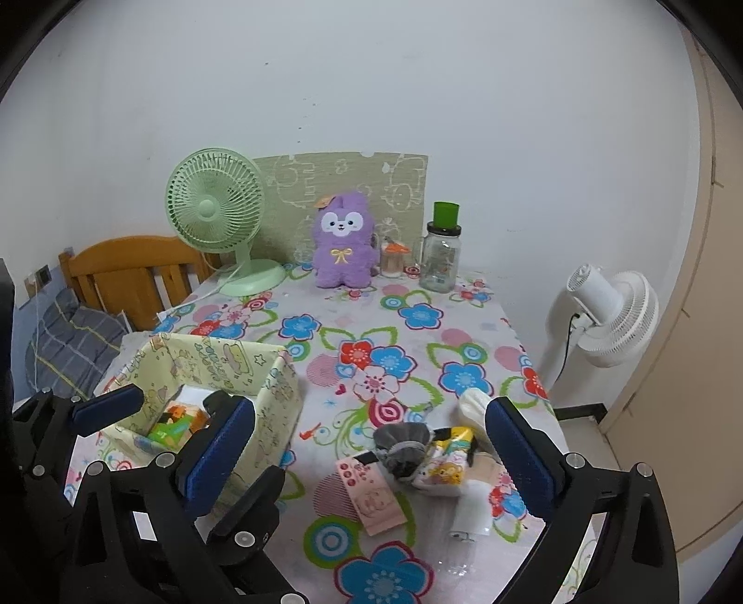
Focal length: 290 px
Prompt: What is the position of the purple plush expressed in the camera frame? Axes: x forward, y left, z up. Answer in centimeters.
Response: [58.8, 5.2, 12.8]

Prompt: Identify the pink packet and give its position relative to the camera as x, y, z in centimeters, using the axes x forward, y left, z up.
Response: [23.0, -0.8, -18.2]

